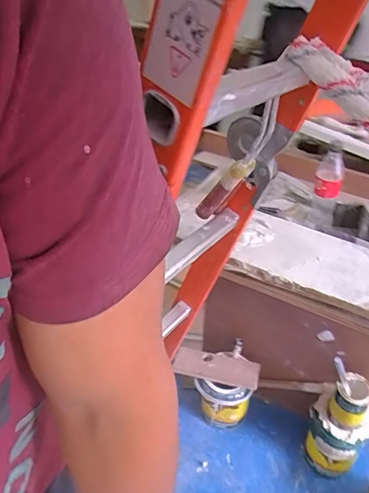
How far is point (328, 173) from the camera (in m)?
0.966
